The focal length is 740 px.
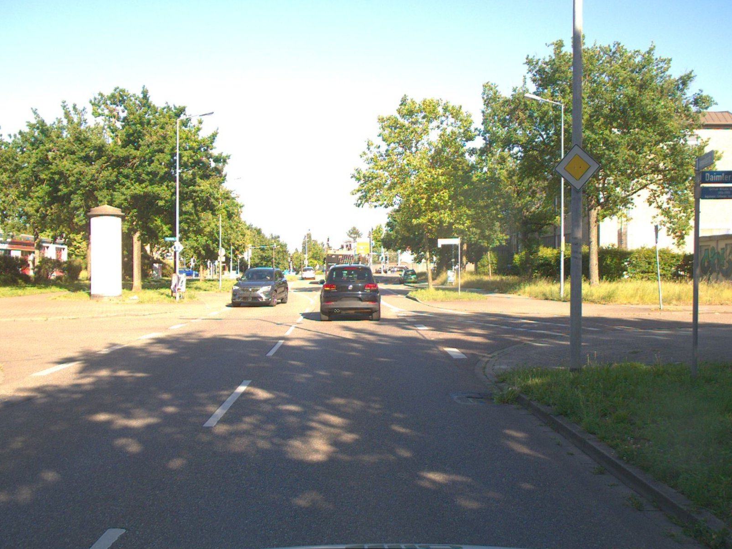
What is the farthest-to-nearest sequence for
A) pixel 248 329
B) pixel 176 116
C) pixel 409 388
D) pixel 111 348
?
pixel 176 116, pixel 248 329, pixel 111 348, pixel 409 388

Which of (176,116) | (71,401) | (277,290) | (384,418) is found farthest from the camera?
(176,116)

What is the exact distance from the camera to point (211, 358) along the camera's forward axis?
13291 millimetres

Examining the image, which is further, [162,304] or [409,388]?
[162,304]

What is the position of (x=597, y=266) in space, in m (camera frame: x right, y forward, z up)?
(13.42, 42.83, 0.46)

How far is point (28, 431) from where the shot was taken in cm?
750

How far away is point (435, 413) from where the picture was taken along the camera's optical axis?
27.0 ft

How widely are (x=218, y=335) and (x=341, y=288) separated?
176 inches

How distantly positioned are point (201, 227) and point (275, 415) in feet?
153

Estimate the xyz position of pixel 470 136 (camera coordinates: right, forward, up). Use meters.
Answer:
(5.65, 40.10, 7.14)

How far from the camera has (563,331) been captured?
1823cm

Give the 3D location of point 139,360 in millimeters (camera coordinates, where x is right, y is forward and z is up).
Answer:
(-4078, 13288, -1481)

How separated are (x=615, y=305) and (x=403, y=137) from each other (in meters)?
16.4

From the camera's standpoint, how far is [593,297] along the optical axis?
30594mm

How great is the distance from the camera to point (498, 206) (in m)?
42.4

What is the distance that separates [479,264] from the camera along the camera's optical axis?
7258 cm

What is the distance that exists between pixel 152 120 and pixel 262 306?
13231 mm

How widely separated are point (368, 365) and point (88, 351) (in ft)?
21.4

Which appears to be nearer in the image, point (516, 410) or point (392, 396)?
point (516, 410)

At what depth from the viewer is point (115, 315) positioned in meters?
27.0

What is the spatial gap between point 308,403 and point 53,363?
21.3ft

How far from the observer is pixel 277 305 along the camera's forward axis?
31.9m

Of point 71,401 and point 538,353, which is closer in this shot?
point 71,401
